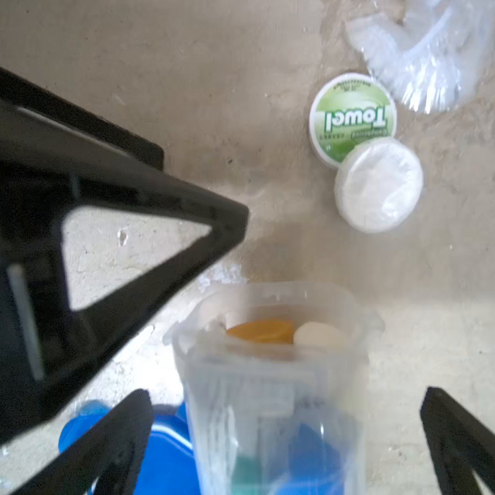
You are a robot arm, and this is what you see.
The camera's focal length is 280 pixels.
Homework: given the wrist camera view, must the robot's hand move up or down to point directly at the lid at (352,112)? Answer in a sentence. It's up.
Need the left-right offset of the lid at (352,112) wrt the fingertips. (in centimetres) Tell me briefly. For the lid at (352,112): 3.4 cm right.
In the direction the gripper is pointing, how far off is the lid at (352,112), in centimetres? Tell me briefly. Approx. 9.9 cm.
